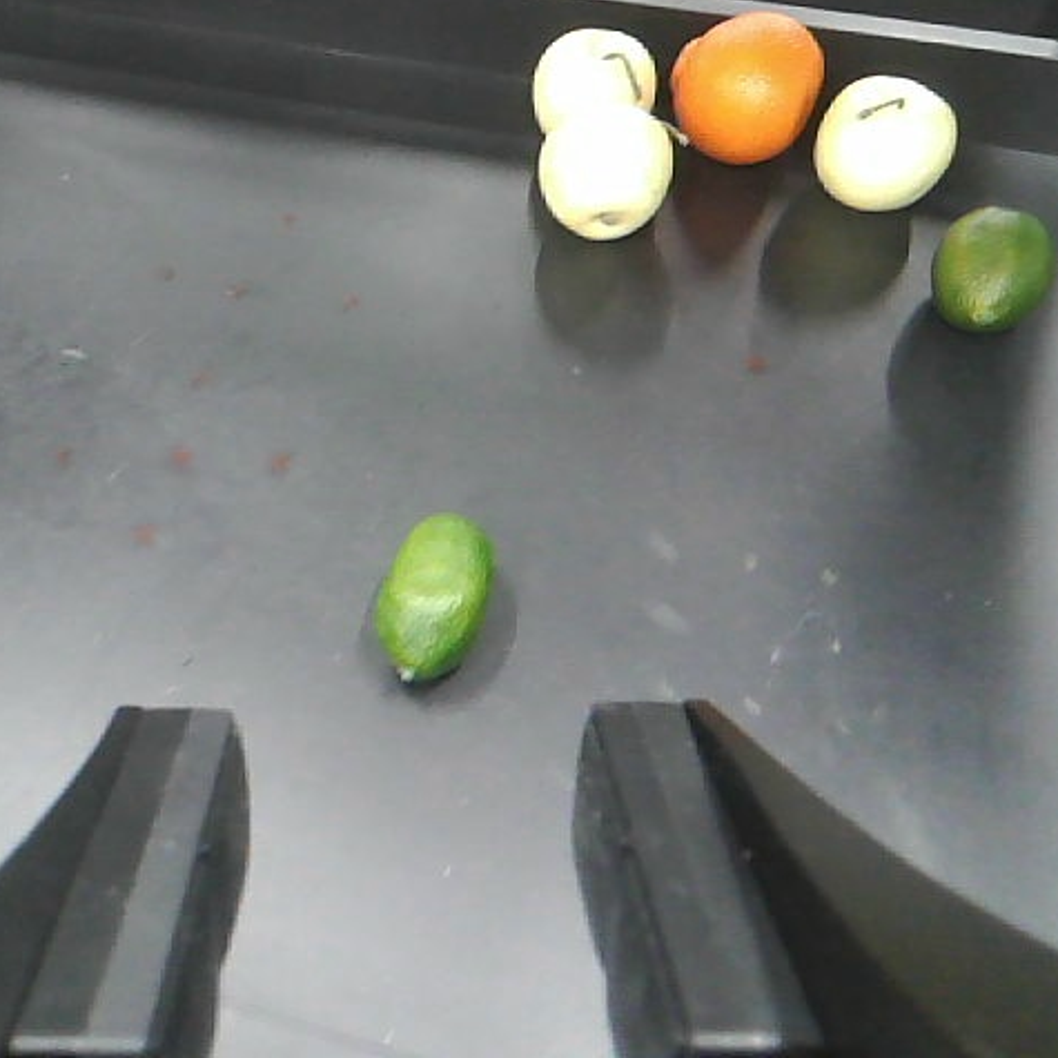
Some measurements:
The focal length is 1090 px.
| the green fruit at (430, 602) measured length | 0.079 m |
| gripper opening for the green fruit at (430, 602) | 0.048 m |
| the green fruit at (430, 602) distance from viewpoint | 0.487 m |
